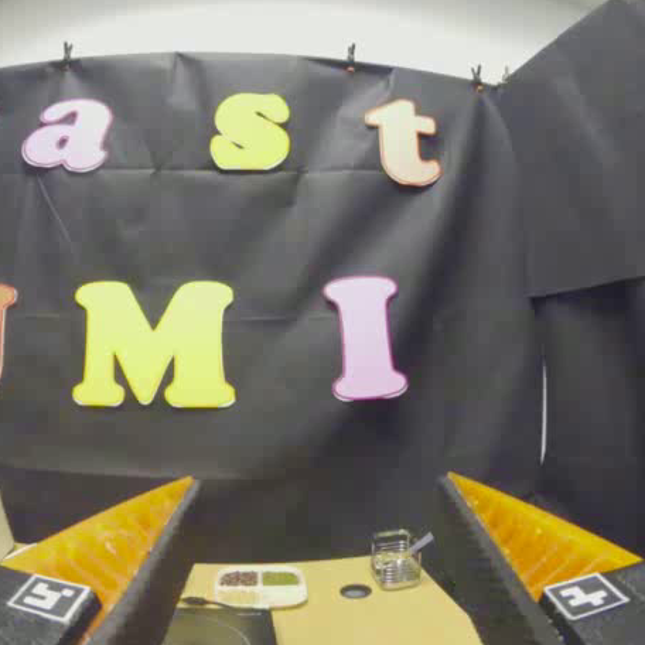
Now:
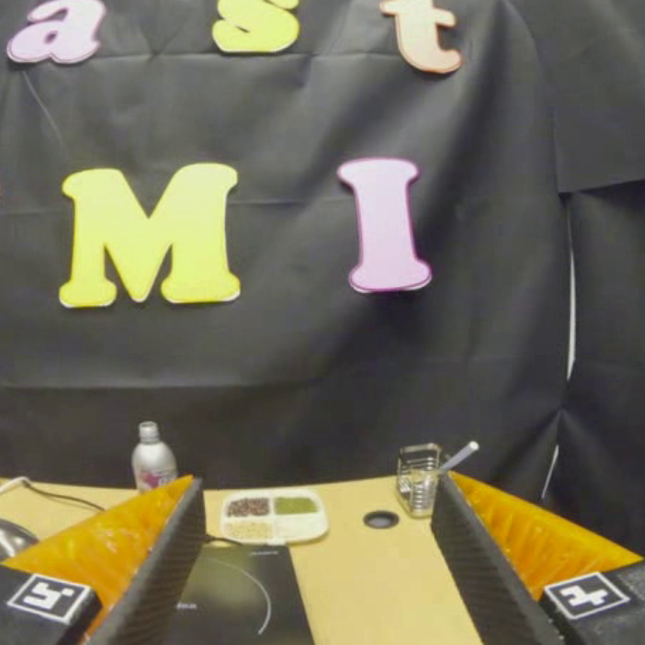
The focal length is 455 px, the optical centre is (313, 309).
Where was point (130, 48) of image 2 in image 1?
[135, 161]
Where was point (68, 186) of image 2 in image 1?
[80, 295]
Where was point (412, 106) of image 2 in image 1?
[394, 220]
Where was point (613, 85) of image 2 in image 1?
[580, 188]
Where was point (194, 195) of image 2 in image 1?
[194, 312]
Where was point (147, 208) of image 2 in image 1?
[152, 321]
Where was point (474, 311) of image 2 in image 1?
[449, 413]
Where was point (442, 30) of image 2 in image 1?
[422, 139]
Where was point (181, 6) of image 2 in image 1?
[181, 118]
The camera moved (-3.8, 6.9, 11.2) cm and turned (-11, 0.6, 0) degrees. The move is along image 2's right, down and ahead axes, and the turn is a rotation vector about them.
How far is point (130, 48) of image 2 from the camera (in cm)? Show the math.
Same point in image 1: (135, 161)
Lens distortion: too large to triangulate
Depth by eye ≈ 82.3 cm
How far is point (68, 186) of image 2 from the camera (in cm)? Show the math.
Same point in image 1: (80, 295)
Lens distortion: too large to triangulate
Depth by eye ≈ 80.0 cm
